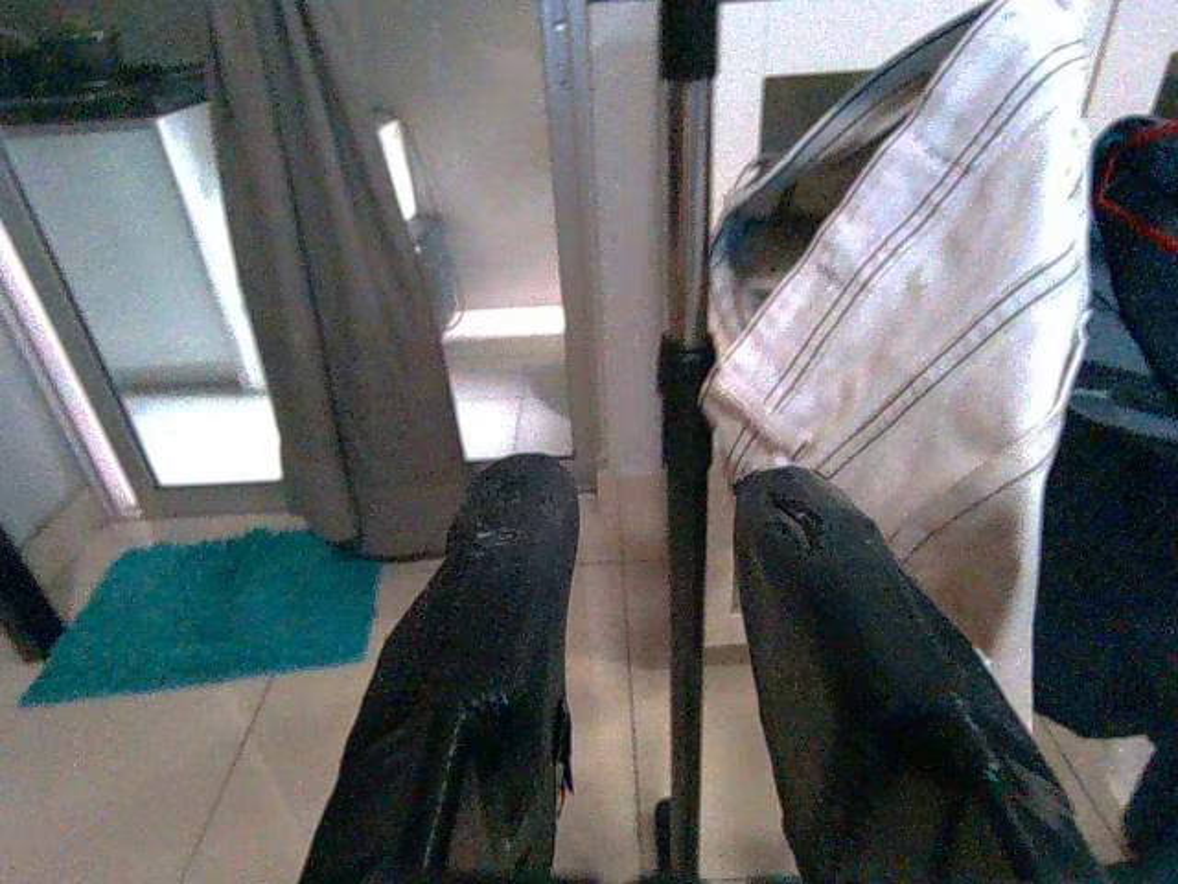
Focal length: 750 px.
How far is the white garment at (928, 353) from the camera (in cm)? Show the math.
Actual span ≈ 14.2 cm
Endpoints: (714, 340), (1078, 363)
Span in pixels = √((1078 − 714)² + (363 − 340)²) = 365 px
Distance from the camera = focal length × actual span / span in pixels = 750 × 14.2 / 365 = 29.2 cm
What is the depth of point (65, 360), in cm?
118.6
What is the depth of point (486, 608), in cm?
6.7
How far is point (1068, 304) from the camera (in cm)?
25.5
